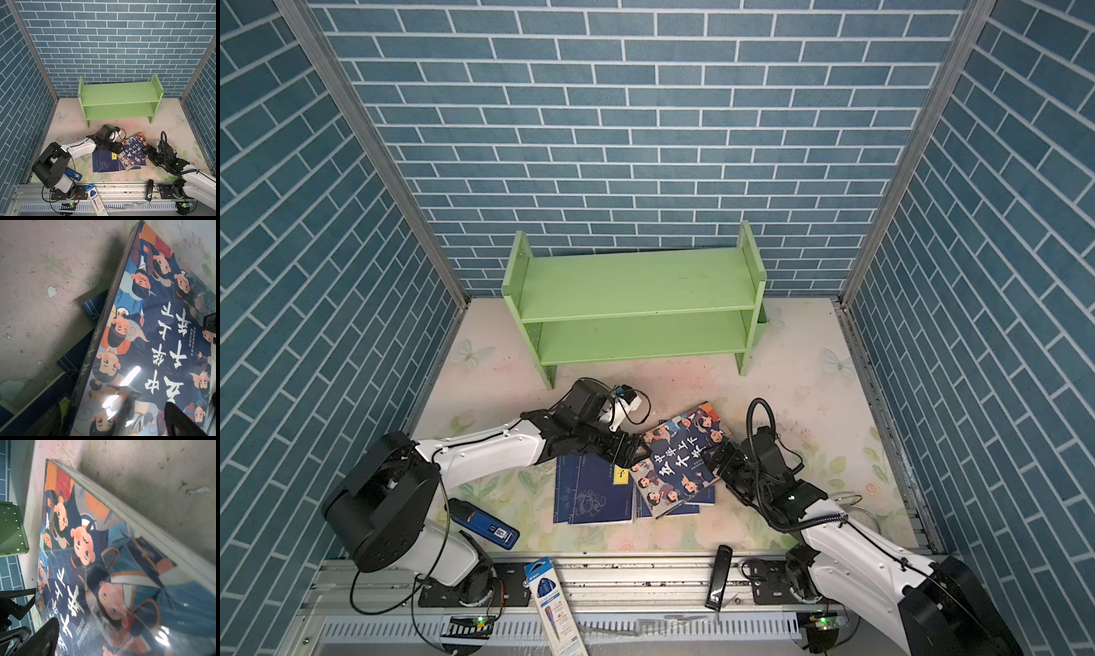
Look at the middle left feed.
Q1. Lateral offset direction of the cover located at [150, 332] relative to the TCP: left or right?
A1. right

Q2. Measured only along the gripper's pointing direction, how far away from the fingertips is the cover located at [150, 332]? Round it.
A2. around 6 cm

